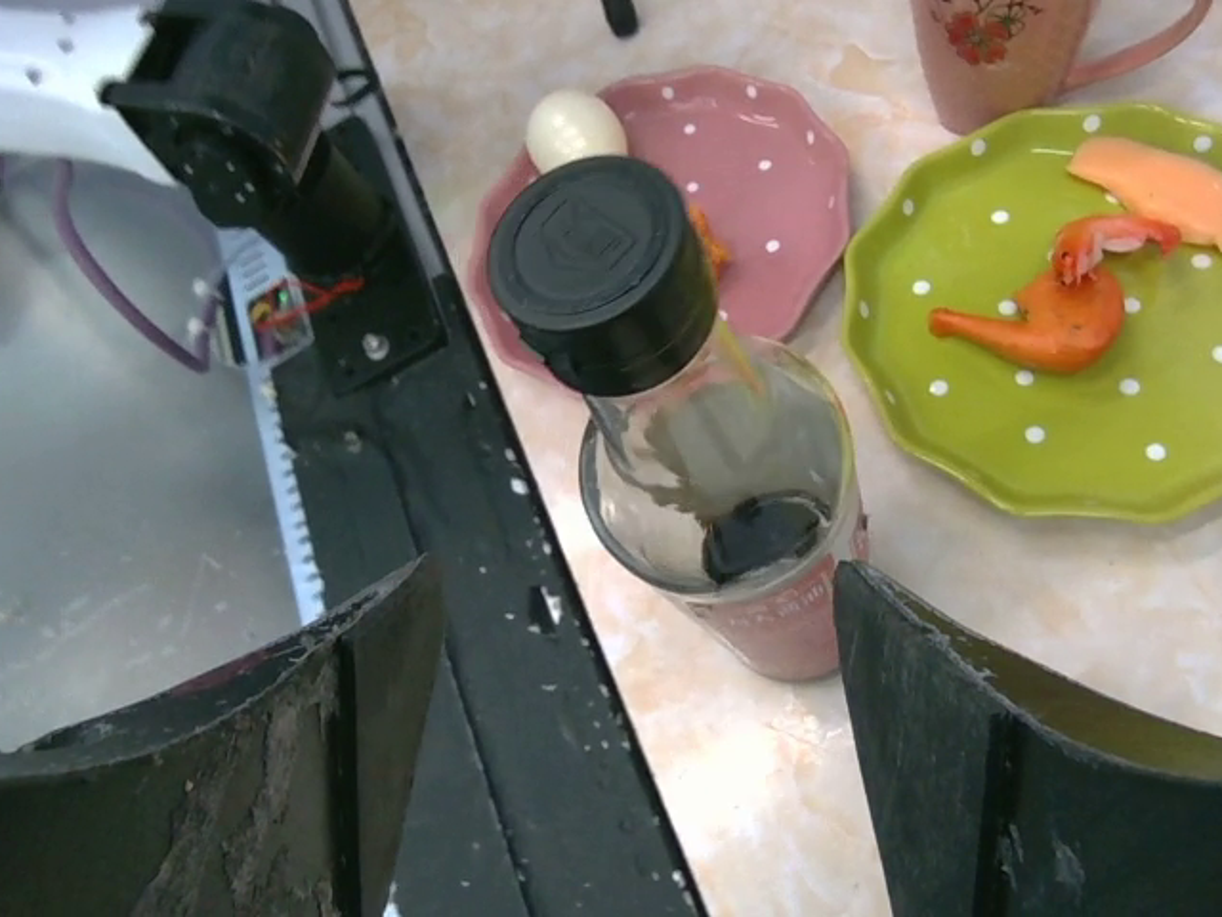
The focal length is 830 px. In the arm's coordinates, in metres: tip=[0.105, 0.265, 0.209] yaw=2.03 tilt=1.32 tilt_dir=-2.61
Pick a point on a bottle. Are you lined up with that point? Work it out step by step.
Bottle: at (716, 453)
Going straight down, the gripper lands at: (779, 726)
Gap right in the picture ≈ 0.015 m, after correcting for the viewing angle (in raw pixels, the point is left of the landing spot)
Gap up in the picture ≈ 0.024 m
Picture right, in the arm's axes = (cos(yaw), sin(yaw)) = (cos(2.03), sin(2.03)) = (-0.443, 0.896)
Picture up, in the arm's axes = (-sin(yaw), cos(yaw)) = (-0.896, -0.443)
Move = gap right × picture right + gap up × picture up = 0.015 × (-0.443, 0.896) + 0.024 × (-0.896, -0.443) = (-0.028, 0.003) m
Goal = tip + move = (0.105, 0.265) + (-0.028, 0.003) = (0.077, 0.268) m
Length of the move = √((-0.028)² + 0.003²) = 0.028 m
Lined up (within 0.02 m)? 0.028 ≥ 0.02, so no
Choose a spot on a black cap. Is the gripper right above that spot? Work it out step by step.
Black cap: at (600, 266)
Going straight down, the gripper lands at: (779, 726)
Gap right in the picture ≈ 0.009 m, after correcting for the viewing angle (in raw pixels, the point is left of the landing spot)
Gap up in the picture ≈ 0.029 m
Picture right, in the arm's axes = (cos(yaw), sin(yaw)) = (cos(2.03), sin(2.03)) = (-0.443, 0.896)
Picture up, in the arm's axes = (-sin(yaw), cos(yaw)) = (-0.896, -0.443)
Move = gap right × picture right + gap up × picture up = 0.009 × (-0.443, 0.896) + 0.029 × (-0.896, -0.443) = (-0.030, -0.005) m
Goal = tip + move = (0.105, 0.265) + (-0.030, -0.005) = (0.075, 0.260) m
Length of the move = √((-0.030)² + (-0.005)²) = 0.030 m
Lined up (within 0.02 m)? 0.030 ≥ 0.02, so no
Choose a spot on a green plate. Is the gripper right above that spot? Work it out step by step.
Green plate: at (1196, 415)
Going straight down, the gripper lands at: (779, 726)
Gap right in the picture ≈ 0.169 m
Gap up in the picture ≈ 0.107 m
Picture right, in the arm's axes = (cos(yaw), sin(yaw)) = (cos(2.03), sin(2.03)) = (-0.443, 0.896)
Picture up, in the arm's axes = (-sin(yaw), cos(yaw)) = (-0.896, -0.443)
Move = gap right × picture right + gap up × picture up = 0.169 × (-0.443, 0.896) + 0.107 × (-0.896, -0.443) = (-0.171, 0.104) m
Goal = tip + move = (0.105, 0.265) + (-0.171, 0.104) = (-0.066, 0.369) m
Length of the move = √((-0.171)² + 0.104²) = 0.200 m
Lined up (within 0.02 m)? 0.200 ≥ 0.02, so no
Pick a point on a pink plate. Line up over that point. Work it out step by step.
Pink plate: at (734, 134)
Going straight down, the gripper lands at: (779, 726)
Gap right in the picture ≈ -0.003 m
Gap up in the picture ≈ 0.294 m
Picture right, in the arm's axes = (cos(yaw), sin(yaw)) = (cos(2.03), sin(2.03)) = (-0.443, 0.896)
Picture up, in the arm's axes = (-sin(yaw), cos(yaw)) = (-0.896, -0.443)
Move = gap right × picture right + gap up × picture up = -0.003 × (-0.443, 0.896) + 0.294 × (-0.896, -0.443) = (-0.262, -0.133) m
Goal = tip + move = (0.105, 0.265) + (-0.262, -0.133) = (-0.157, 0.132) m
Length of the move = √((-0.262)² + (-0.133)²) = 0.294 m
Lined up before the move (within 0.02 m)? 0.294 ≥ 0.02, so no
